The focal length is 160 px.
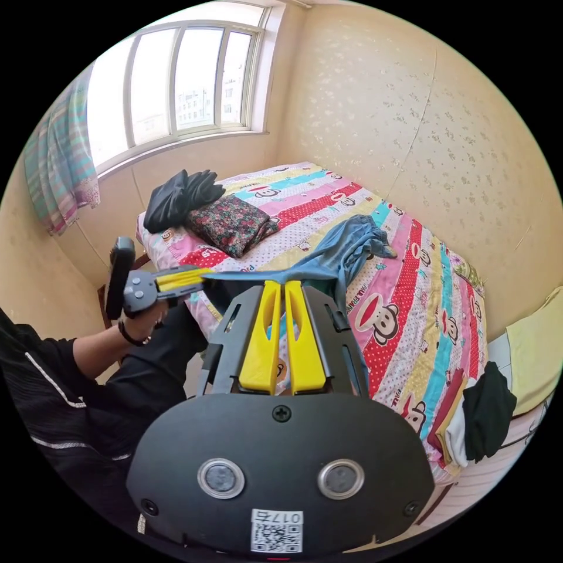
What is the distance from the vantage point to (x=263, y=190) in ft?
3.030

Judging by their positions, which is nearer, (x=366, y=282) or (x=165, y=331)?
(x=165, y=331)

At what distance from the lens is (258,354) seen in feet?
0.227

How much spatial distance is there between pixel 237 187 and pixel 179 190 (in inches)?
18.63

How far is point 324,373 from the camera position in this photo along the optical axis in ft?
0.203

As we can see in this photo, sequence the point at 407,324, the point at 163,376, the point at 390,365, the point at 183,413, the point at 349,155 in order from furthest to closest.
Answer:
the point at 349,155 > the point at 407,324 > the point at 390,365 > the point at 163,376 > the point at 183,413

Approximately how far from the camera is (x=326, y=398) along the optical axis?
0.157ft

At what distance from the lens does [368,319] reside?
52.8cm

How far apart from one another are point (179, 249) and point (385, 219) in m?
1.277

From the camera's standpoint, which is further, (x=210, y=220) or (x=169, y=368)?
(x=210, y=220)

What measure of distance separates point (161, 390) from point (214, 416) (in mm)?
464

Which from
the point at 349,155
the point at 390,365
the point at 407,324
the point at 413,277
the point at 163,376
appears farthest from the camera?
the point at 349,155

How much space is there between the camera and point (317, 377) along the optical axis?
6.0 cm

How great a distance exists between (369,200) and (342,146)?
621 millimetres

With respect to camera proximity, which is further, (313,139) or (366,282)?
(313,139)

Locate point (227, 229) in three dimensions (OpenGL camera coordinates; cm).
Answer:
(-20.8, 21.8, -59.2)

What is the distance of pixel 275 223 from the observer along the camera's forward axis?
0.689 m

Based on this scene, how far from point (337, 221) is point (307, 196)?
311mm

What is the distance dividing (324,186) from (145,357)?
1439 millimetres

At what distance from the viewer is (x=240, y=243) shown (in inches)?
22.79

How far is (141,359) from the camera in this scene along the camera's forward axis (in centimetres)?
32.0

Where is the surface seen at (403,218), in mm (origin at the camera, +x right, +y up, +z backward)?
(1032, 570, -1083)

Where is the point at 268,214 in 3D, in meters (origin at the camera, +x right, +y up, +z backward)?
(-0.061, 0.357, -0.769)
